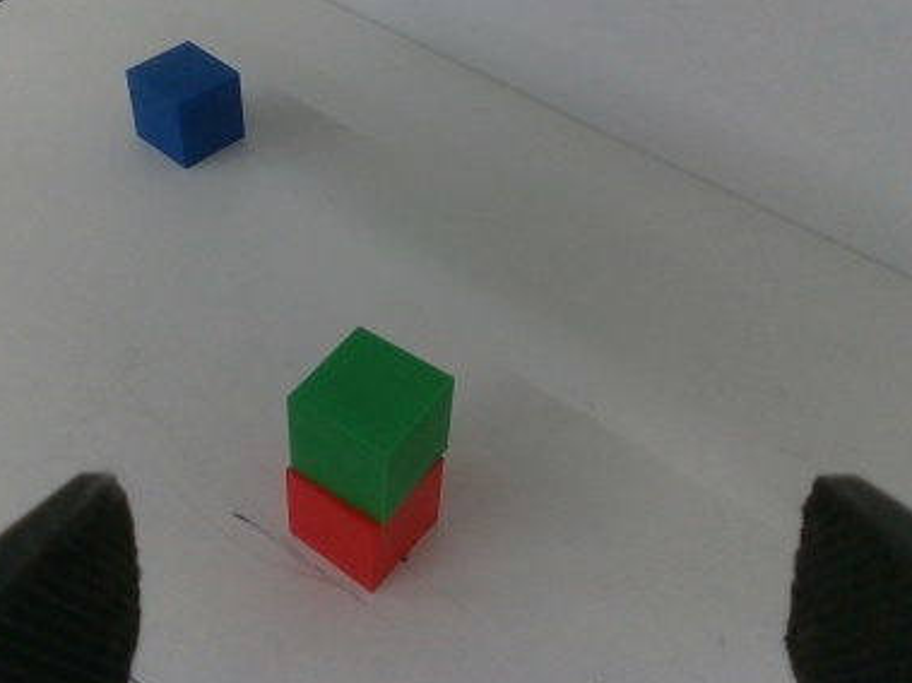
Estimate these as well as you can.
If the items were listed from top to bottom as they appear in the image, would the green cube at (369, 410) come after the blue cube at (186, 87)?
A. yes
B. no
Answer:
A.
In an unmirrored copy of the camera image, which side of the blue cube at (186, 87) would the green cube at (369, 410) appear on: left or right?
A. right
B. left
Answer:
A.
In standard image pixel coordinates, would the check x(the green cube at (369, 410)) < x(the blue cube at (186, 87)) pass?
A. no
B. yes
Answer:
A.
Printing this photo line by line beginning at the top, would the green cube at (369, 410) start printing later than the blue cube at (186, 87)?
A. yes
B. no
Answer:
A.
